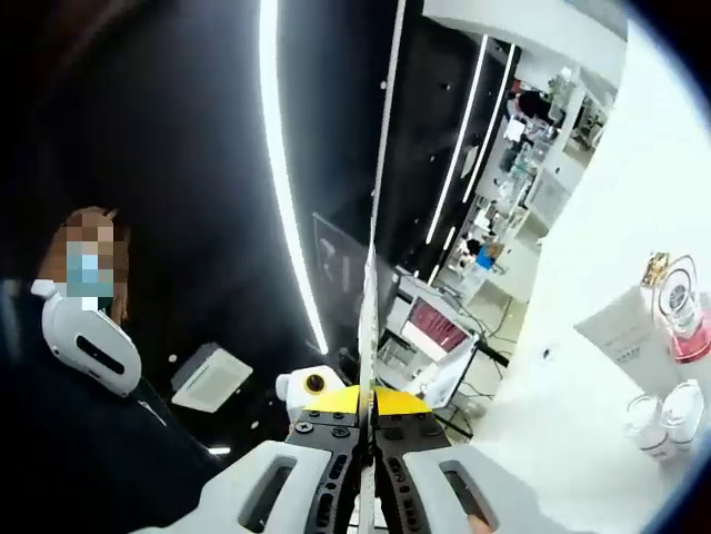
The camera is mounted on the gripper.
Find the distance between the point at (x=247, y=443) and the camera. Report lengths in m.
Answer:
Roughly 3.75 m.
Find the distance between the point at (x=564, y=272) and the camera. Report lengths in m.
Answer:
Roughly 0.53 m.
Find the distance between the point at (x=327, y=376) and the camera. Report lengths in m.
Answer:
Roughly 0.26 m.
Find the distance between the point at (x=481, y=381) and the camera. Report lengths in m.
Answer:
Roughly 1.85 m.
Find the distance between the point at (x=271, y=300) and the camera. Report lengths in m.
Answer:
Roughly 2.83 m.
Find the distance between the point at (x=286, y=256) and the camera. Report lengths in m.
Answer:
Roughly 2.68 m.
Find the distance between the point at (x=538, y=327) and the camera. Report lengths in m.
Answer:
Roughly 0.55 m.
